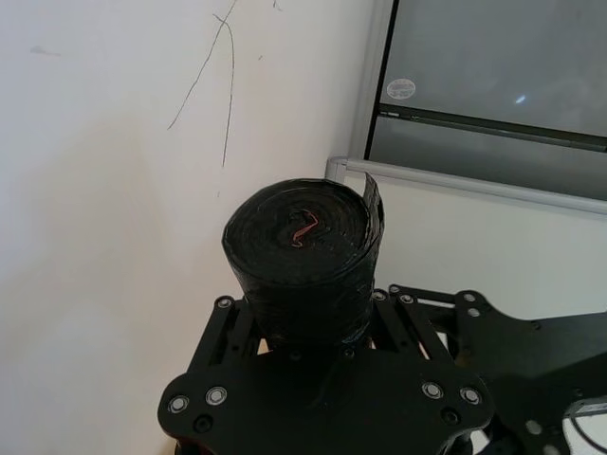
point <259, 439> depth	4.1 inches
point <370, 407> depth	4.3 inches
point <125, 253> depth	8.2 inches
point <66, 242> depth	6.5 inches
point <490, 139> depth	49.1 inches
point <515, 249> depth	31.4 inches
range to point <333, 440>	4.0 inches
